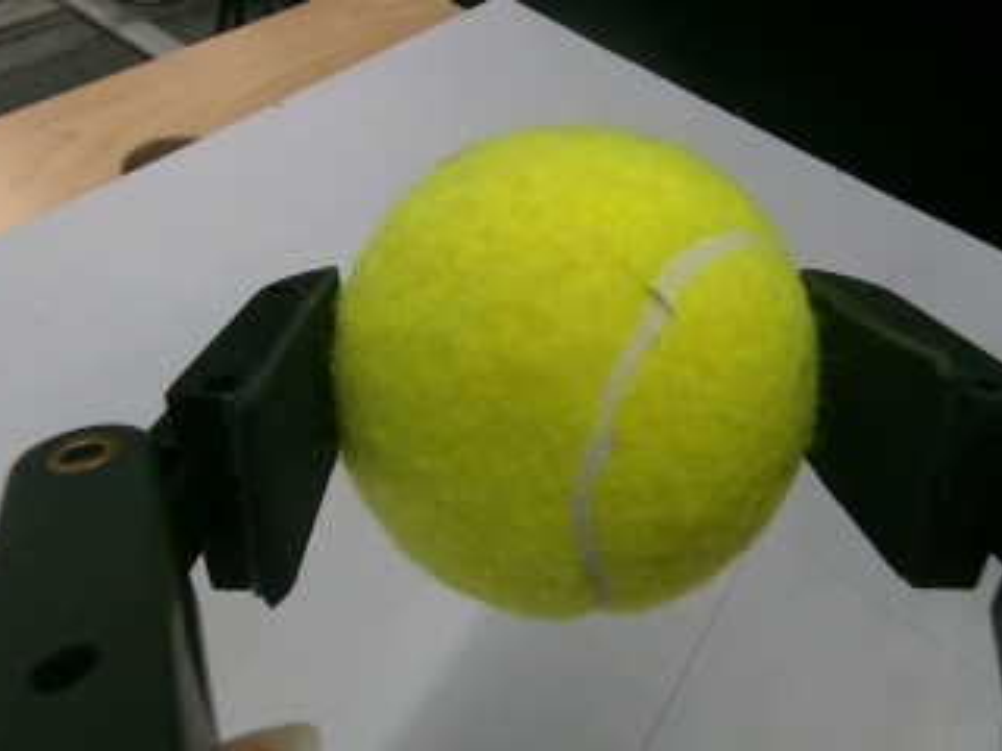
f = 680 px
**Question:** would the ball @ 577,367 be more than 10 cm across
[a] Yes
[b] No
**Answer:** b

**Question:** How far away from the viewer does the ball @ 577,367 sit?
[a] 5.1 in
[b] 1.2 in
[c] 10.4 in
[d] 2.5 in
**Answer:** d

